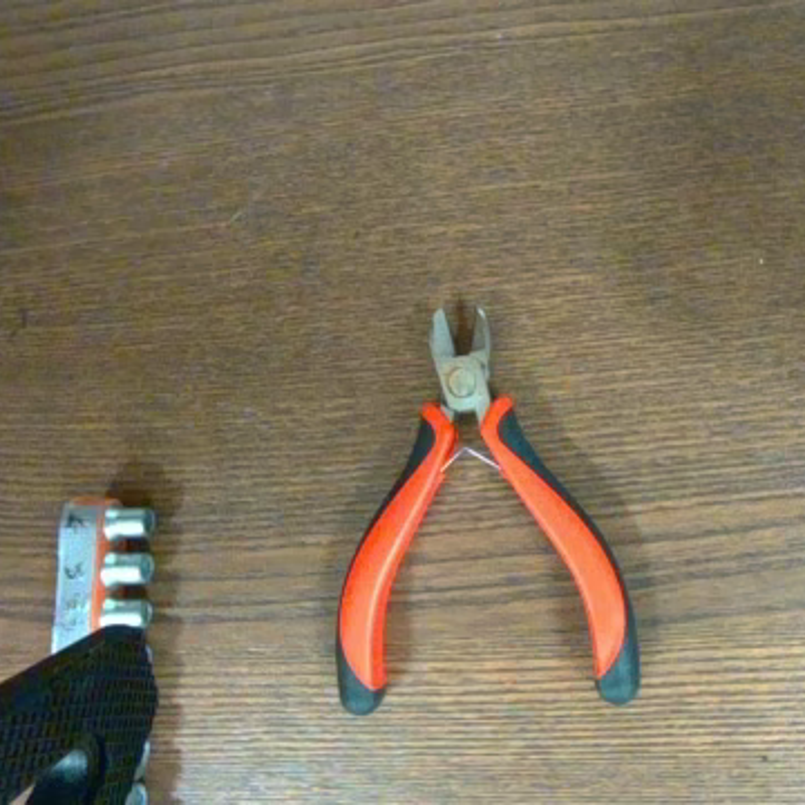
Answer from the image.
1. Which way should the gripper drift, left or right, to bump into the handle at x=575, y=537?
Right
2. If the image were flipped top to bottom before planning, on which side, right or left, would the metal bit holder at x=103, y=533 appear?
Left
